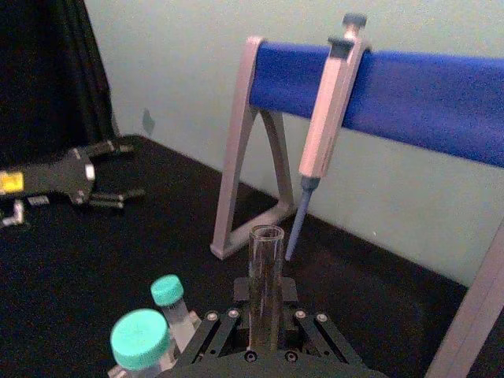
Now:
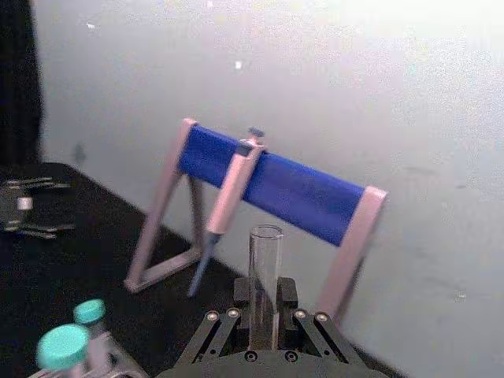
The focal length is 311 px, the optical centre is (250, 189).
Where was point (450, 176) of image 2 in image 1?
out of view
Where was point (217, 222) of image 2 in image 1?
[312, 162]
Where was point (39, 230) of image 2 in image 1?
[110, 199]
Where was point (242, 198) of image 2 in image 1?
[341, 124]
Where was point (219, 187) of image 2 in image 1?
[308, 115]
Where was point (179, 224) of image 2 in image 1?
[261, 177]
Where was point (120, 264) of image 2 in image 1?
[203, 228]
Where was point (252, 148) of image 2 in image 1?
[351, 45]
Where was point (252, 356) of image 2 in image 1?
on the gripper
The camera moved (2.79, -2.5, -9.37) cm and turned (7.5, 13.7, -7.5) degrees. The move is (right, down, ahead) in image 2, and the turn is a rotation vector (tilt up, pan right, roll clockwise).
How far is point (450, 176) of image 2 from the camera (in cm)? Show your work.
Same point in image 1: out of view, so can't triangulate
Depth by eye ≈ 37.0 cm
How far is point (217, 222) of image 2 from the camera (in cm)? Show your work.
Same point in image 1: (312, 162)
Lens distortion: small
Corrected for the turn = (312, 162) rotated by (-7.5, -13.7, 7.5) degrees = (237, 206)
Parallax in x = 237 - 217 = 20 px
Pixels from centre = 237 - 250 = -13 px
Depth = (focal length · move right - pixels from centre · move ahead) / parallax = (311 · 2.79 - (-13) · (-9.37)) / 20 = (867.69 - 121.81) / 20 = 745.88 / 20 = 37.3 cm
